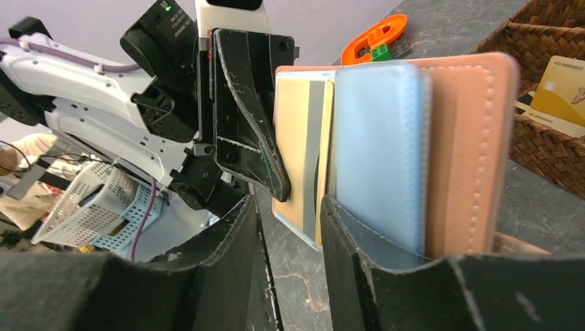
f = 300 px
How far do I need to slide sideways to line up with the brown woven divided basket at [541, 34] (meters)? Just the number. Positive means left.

-0.240

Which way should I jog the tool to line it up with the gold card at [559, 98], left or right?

right

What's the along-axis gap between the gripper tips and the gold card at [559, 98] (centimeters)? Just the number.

15.2

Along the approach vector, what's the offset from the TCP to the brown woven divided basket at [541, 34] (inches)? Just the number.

7.7

